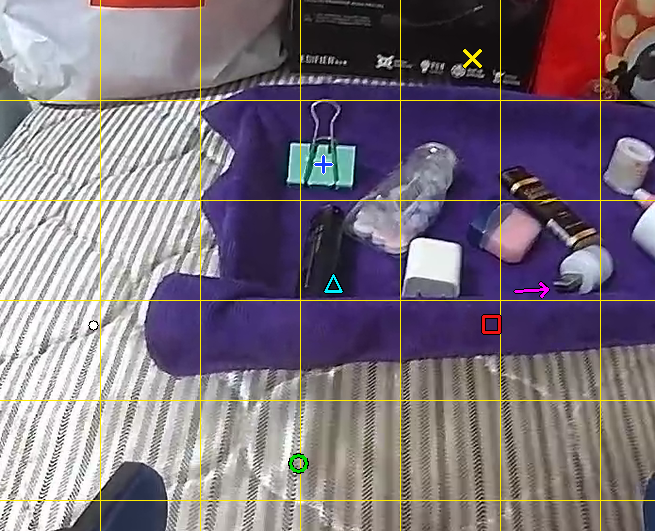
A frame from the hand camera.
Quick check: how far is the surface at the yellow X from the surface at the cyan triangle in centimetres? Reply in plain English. Roughly 27.9 cm in a straight line.
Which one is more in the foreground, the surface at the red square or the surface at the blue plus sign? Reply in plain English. The surface at the red square is closer to the camera.
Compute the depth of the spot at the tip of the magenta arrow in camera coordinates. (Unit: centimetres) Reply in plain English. Around 30.4 cm.
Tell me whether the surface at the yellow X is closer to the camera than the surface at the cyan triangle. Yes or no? No.
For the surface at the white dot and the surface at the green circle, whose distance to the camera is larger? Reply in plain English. The surface at the white dot is farther.
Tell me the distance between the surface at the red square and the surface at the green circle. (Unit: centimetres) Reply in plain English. roughly 10.7 cm
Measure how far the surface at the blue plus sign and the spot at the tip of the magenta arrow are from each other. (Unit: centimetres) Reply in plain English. Roughly 15.6 cm.
